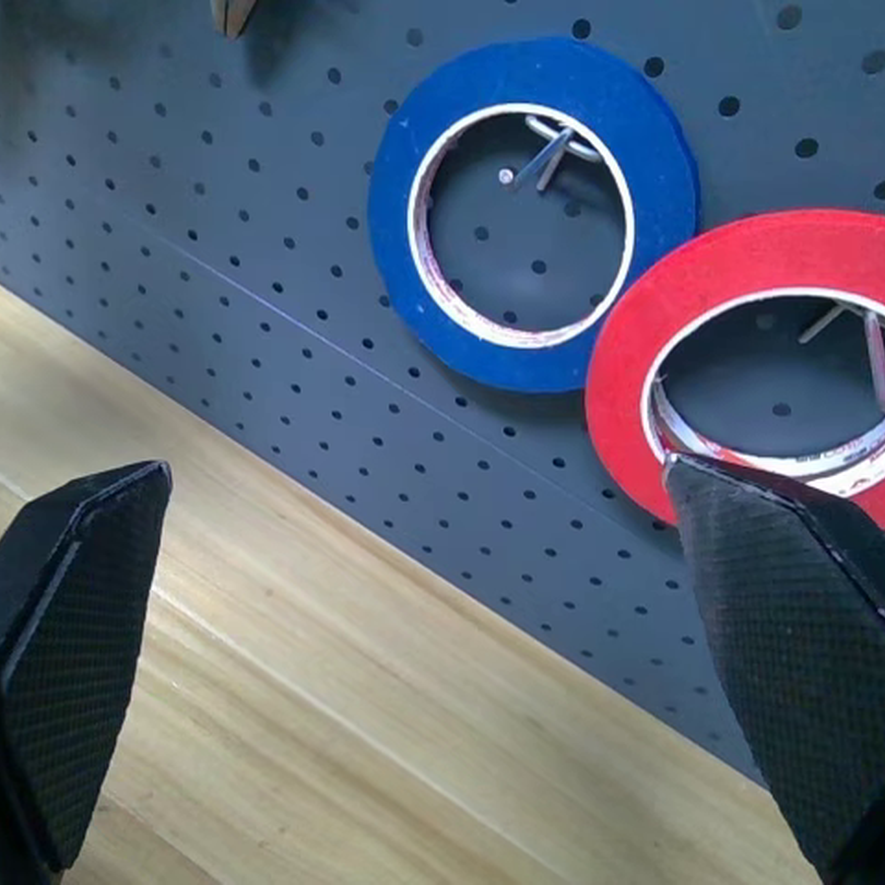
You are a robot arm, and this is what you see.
Which way should the wrist camera pan, right or left, to push the red roll located at <882, 266> out of the image soonest?
=> left
For a person facing the camera, which one is on their left, the blue roll located at <557, 82> or the red roll located at <882, 266>?
=> the red roll
